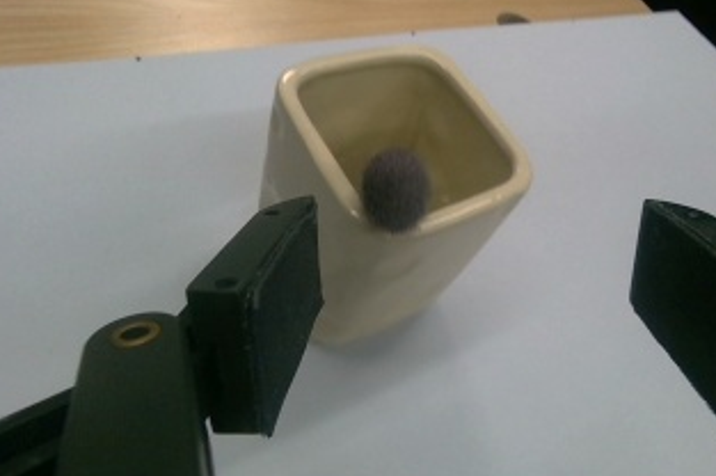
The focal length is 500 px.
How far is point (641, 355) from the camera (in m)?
0.303
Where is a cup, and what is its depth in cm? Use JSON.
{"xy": [422, 262], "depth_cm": 18.8}
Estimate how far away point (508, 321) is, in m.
0.285
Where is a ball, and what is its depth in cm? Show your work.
Pixel: (396, 188)
Edges: (396, 147), (396, 232)
Size in pixels = 232 − 147 = 85 px
True size ≈ 2.4 cm
Distance from the camera = focal length × true size / size in pixels = 500 × 2.4 / 85 = 14.1 cm
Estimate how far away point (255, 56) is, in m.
0.334
